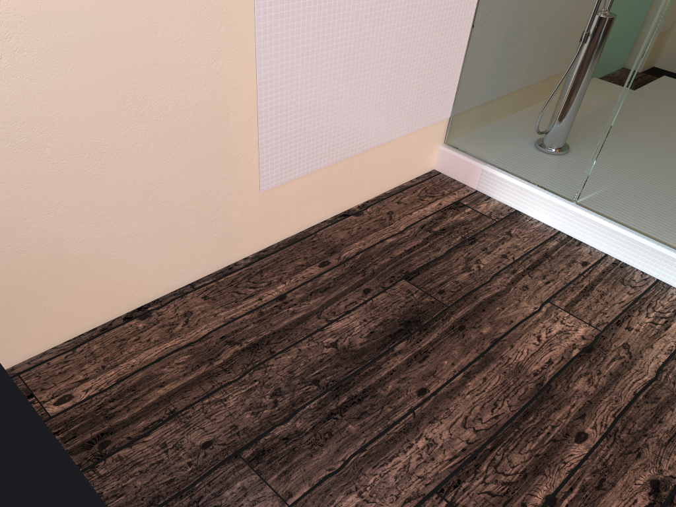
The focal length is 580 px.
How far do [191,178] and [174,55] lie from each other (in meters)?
0.38

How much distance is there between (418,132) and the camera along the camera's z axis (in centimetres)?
251

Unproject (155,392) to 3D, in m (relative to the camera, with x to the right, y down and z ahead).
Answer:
(-0.52, 0.33, 1.68)

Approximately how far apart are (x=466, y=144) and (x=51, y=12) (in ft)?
5.94

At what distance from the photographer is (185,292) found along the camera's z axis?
2.00m

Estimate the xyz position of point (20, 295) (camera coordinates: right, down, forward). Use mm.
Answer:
(-864, 50, 1590)

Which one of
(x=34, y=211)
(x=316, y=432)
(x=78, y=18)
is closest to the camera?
(x=78, y=18)

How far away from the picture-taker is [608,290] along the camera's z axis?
7.08ft

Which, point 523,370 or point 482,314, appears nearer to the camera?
point 523,370

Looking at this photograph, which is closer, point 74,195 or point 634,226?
point 74,195

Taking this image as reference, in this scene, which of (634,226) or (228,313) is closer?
(228,313)

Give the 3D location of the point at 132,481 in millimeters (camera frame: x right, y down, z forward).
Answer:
(-519, 517, 1476)

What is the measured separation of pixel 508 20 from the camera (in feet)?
7.30

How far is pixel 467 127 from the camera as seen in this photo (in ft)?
8.44

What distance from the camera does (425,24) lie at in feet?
7.03

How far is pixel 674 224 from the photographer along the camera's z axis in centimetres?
211

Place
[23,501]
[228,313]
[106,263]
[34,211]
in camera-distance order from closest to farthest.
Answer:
1. [23,501]
2. [34,211]
3. [106,263]
4. [228,313]

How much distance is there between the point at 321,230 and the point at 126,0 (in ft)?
3.82

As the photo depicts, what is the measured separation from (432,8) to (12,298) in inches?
66.5

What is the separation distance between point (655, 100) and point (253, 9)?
4.46 ft

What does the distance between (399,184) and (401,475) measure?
1459 mm

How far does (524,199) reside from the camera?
250 centimetres

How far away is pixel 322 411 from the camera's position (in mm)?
1671
